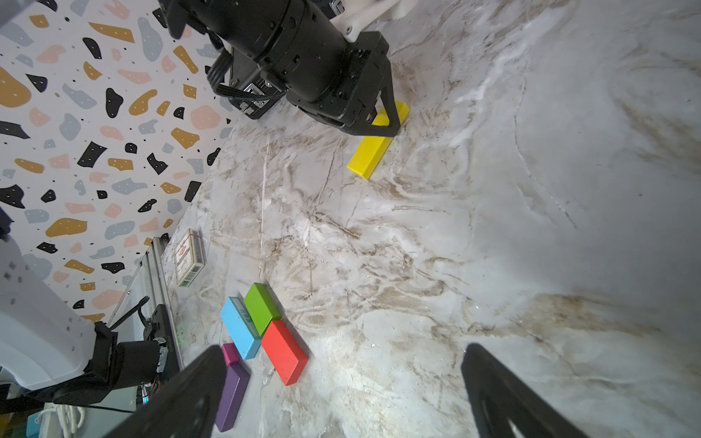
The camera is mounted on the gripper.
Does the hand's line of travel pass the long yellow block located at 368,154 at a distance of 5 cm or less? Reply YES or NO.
YES
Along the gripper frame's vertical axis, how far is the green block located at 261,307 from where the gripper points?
Down 14.4 cm
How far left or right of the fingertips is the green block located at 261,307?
Left 10.7 cm
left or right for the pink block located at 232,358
Left
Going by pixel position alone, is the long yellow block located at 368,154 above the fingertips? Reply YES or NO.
YES
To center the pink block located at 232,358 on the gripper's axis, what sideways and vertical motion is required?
Left 14.9 cm, down 20.9 cm
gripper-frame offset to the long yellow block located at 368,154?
Right 2.4 cm, up 2.3 cm, forward 21.7 cm
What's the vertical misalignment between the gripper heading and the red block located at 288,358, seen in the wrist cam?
Down 15.4 cm
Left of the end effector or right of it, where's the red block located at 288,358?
Left
